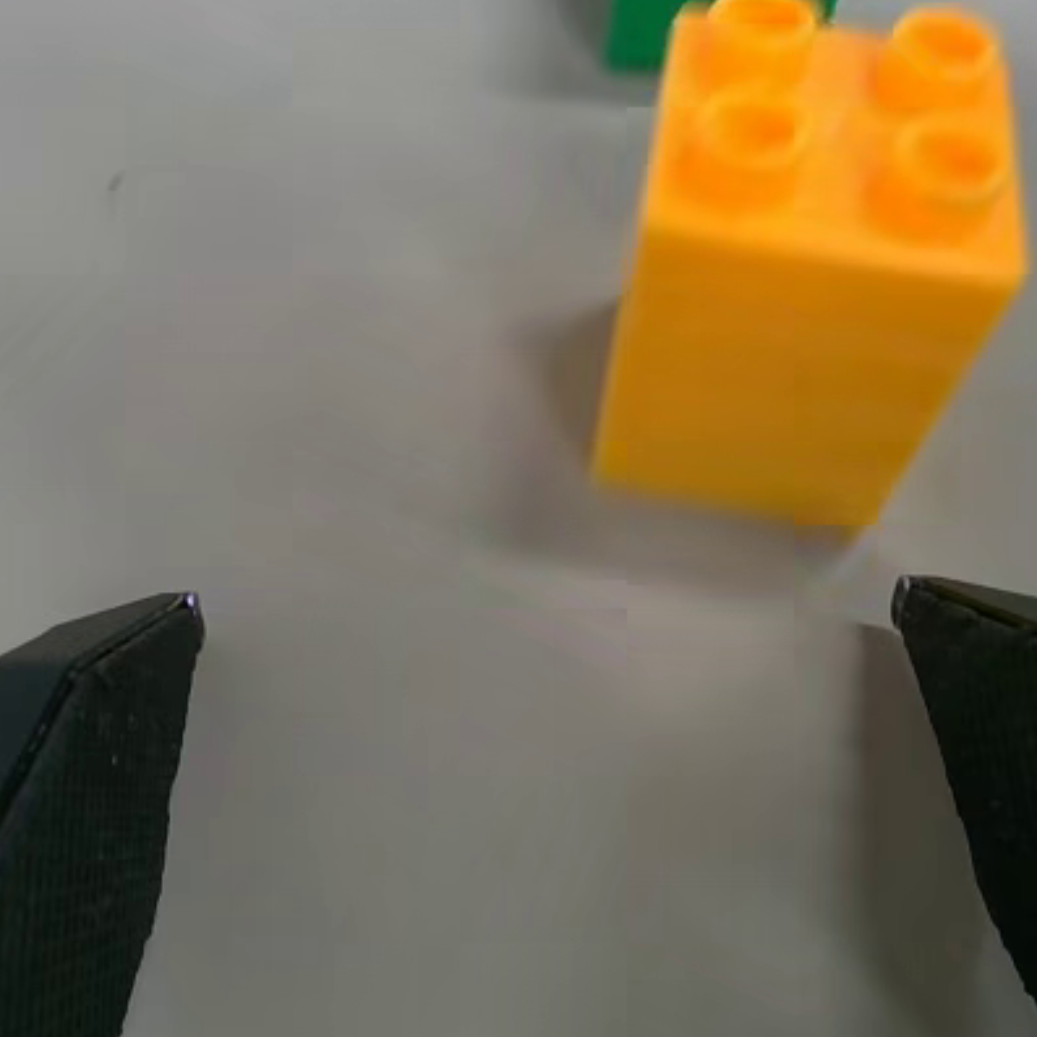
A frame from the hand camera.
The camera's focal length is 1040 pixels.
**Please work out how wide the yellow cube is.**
around 30 millimetres

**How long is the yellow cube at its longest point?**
around 46 millimetres

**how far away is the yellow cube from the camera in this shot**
around 82 millimetres

